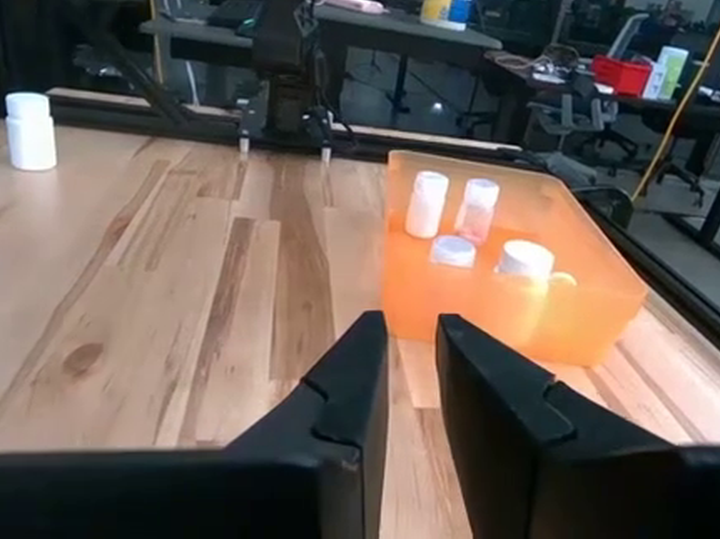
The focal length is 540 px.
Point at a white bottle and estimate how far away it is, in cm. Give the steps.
Position in the image: (433, 182)
Edge pixels: (419, 238), (434, 173)
Span in the image = √((434 − 419)² + (238 − 173)²) = 67 px
True span ≈ 6.7 cm
Depth = focal length × true span / span in the image = 540 × 6.7 / 67 = 54.0 cm
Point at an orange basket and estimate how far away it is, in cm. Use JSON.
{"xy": [560, 316], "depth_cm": 37.2}
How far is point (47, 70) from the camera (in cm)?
71.1
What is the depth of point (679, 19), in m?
3.365
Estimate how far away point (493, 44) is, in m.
1.289
